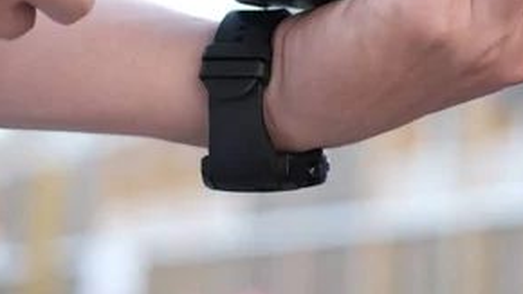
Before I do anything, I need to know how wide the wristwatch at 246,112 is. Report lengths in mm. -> Approx. 43 millimeters.
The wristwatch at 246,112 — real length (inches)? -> Approx. 2.6 inches.
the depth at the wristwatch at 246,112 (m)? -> Approx. 0.683 meters.
